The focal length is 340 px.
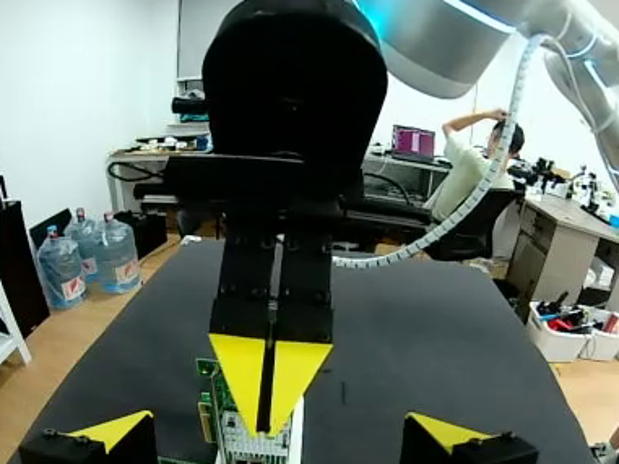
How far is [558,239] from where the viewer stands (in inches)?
61.25

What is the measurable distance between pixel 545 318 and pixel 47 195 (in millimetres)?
3146

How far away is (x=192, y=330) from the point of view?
449 millimetres

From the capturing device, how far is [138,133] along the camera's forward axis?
2.806m

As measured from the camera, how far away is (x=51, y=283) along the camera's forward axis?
154.1 centimetres

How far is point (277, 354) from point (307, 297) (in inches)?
1.13

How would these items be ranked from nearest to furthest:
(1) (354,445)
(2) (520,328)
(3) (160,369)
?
1. (1) (354,445)
2. (3) (160,369)
3. (2) (520,328)

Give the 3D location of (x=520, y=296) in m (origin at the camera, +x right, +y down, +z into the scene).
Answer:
(1.312, 0.331, 1.796)

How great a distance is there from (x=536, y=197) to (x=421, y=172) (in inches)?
42.24

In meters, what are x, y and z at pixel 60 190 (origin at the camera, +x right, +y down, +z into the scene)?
(-1.717, -0.375, 1.940)

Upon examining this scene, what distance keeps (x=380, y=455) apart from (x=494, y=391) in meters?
0.196

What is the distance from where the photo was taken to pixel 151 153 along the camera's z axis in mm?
2404

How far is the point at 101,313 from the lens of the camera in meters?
1.608

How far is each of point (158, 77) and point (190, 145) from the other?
1089 mm

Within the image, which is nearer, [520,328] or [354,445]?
[354,445]

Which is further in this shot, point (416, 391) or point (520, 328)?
point (520, 328)

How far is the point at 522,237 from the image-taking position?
187.3 cm

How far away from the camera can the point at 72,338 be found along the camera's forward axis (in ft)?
4.525

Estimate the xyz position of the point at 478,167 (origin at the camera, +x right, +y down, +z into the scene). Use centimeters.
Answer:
(84.6, -35.0, 155.7)

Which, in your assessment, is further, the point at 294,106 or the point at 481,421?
the point at 481,421

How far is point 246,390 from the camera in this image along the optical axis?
5.02 inches

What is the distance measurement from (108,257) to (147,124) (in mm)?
1708

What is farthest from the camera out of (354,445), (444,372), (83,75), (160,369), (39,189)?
(83,75)
